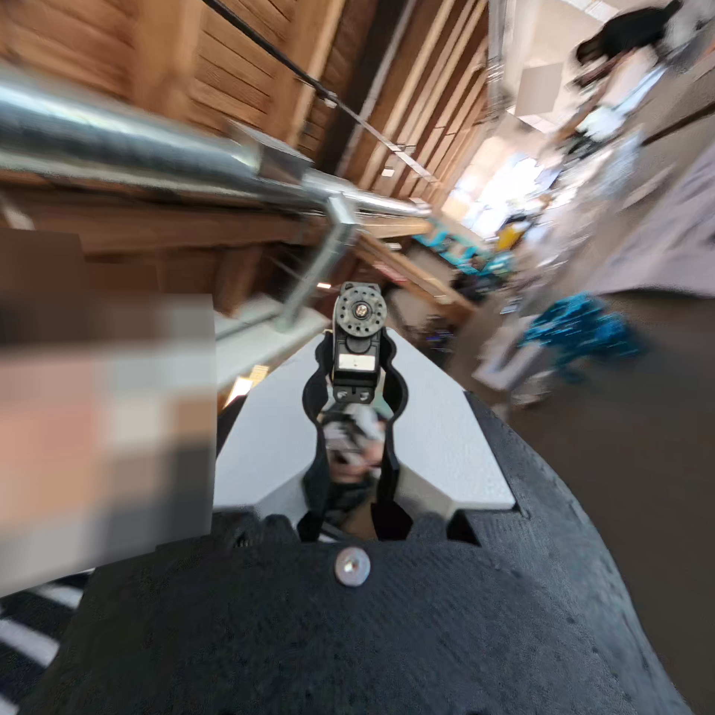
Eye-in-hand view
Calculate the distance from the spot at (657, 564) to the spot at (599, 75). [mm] Estimated: 5137 millimetres.
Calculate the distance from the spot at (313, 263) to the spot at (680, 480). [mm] Estimated: 3728 millimetres.
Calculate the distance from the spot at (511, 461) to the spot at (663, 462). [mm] Estimated: 146 millimetres.
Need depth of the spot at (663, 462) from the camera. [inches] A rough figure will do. Close to 6 inches.
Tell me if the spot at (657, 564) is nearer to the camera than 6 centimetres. No.
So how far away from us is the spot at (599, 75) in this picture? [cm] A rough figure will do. 328 centimetres from the camera.
